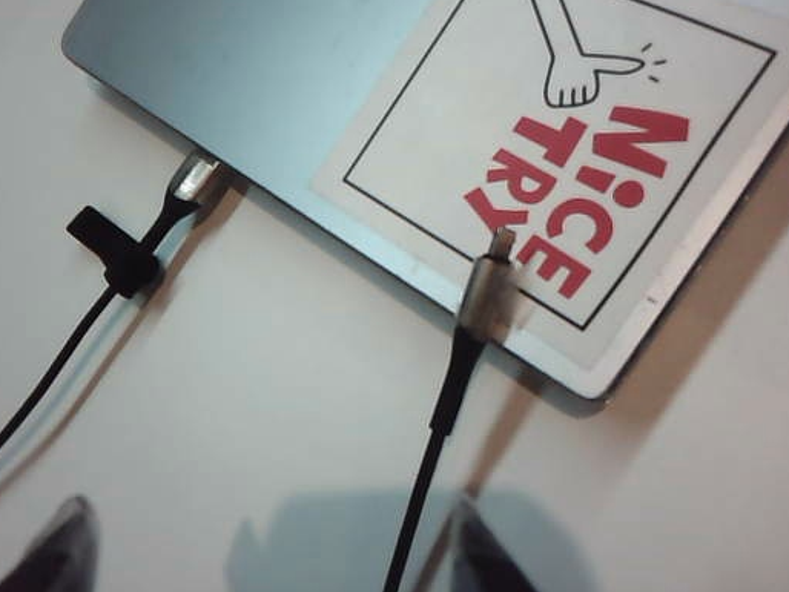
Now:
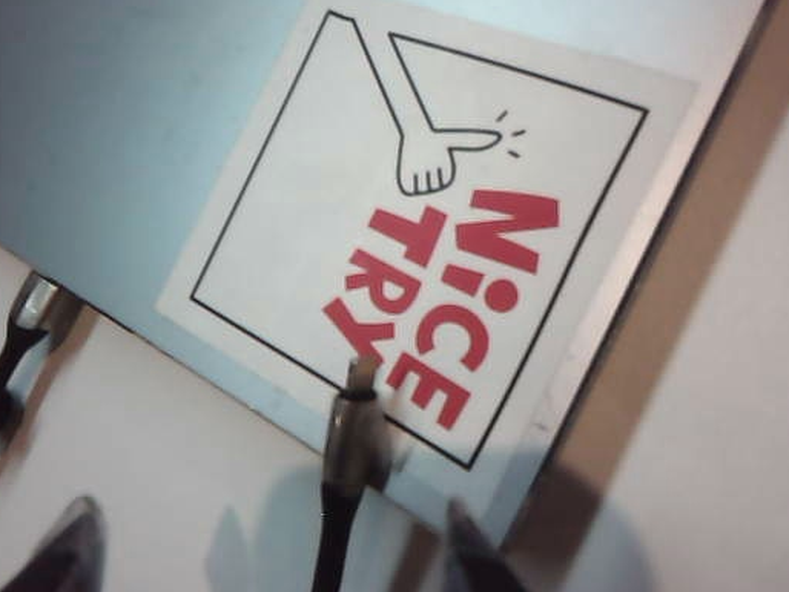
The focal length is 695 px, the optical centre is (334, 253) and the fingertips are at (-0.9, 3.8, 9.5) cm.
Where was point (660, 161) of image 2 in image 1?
[782, 94]
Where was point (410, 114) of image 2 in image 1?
[562, 39]
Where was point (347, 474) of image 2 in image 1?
[480, 321]
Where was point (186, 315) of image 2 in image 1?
[338, 194]
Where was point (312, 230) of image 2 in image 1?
[461, 131]
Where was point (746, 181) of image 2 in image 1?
out of view
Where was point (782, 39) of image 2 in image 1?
out of view
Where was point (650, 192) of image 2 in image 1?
[770, 117]
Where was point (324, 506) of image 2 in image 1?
[454, 345]
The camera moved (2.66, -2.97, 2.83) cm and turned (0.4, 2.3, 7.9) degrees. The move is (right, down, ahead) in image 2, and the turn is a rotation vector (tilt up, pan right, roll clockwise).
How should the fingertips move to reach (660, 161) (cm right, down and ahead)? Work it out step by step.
Match in image 1: (782, 94)
Lens distortion: small
With the camera's turn undone = (782, 94) rotated by (-0.4, -2.3, -7.9) degrees = (718, 46)
Disparity in y = 46 - 161 = -115 px
Pixels from centre = 46 - 253 = -207 px
Depth = (focal length * move down - pixels from centre * move ahead) / disparity = (695 * (-2.97) - (-207) * 2.83) / (-115) = (-2064.15 - (-585.81)) / (-115) = -1478.34 / (-115) = 12.9 cm
Right of the camera = (x - centre x) * depth / focal length = (660 - 334) * 12.9 / 695 = 6.1 cm
Down from the camera = (y - centre y) * depth / focal length = (161 - 253) * 12.9 / 695 = -1.7 cm
From the fingertips = (right, down, depth) - fingertips = (6.1, -1.7, 12.9) - (-0.9, 3.8, 9.5) = (7.0, -5.5, 3.4) cm
Between the fingers? no
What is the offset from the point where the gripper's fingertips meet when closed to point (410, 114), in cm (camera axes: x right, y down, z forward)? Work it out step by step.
Match in image 1: (562, 39)
Lens distortion: small
With the camera's turn undone = (562, 39) rotated by (-0.4, -2.3, -7.9) degrees = (500, 20)
Disparity in y = 20 - 114 = -94 px
Pixels from centre = 20 - 253 = -233 px
Depth = (focal length * move down - pixels from centre * move ahead) / disparity = (695 * (-2.97) - (-233) * 2.83) / (-94) = (-2064.15 - (-659.39)) / (-94) = -1404.76 / (-94) = 14.9 cm
Right of the camera = (x - centre x) * depth / focal length = (410 - 334) * 14.9 / 695 = 1.6 cm
Down from the camera = (y - centre y) * depth / focal length = (114 - 253) * 14.9 / 695 = -3.0 cm
From the fingertips = (right, down, depth) - fingertips = (1.6, -3.0, 14.9) - (-0.9, 3.8, 9.5) = (2.5, -6.8, 5.4) cm
Between the fingers? no
